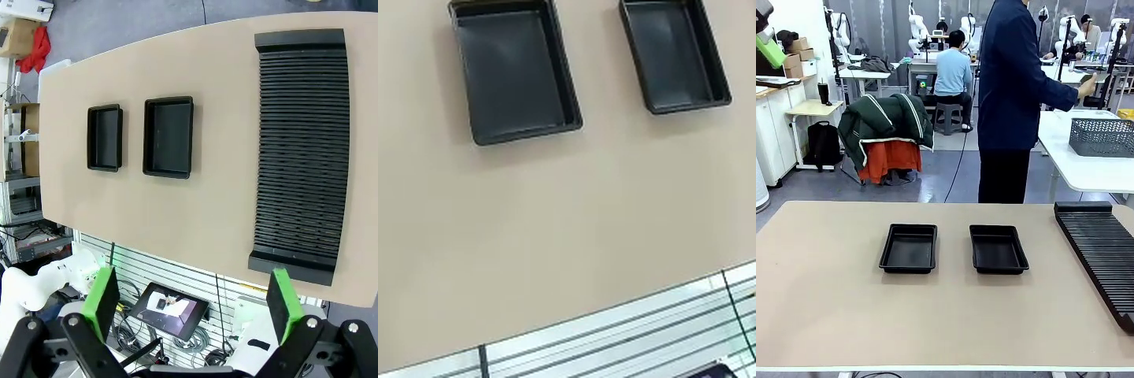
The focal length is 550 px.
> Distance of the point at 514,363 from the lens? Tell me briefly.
The camera is 30.4 in from the point at 514,363.
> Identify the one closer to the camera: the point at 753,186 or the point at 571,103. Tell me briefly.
Looks like the point at 571,103.
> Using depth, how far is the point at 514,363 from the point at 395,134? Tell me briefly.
They're about 14.8 in apart.
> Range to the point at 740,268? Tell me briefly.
Looks like 35.8 in.
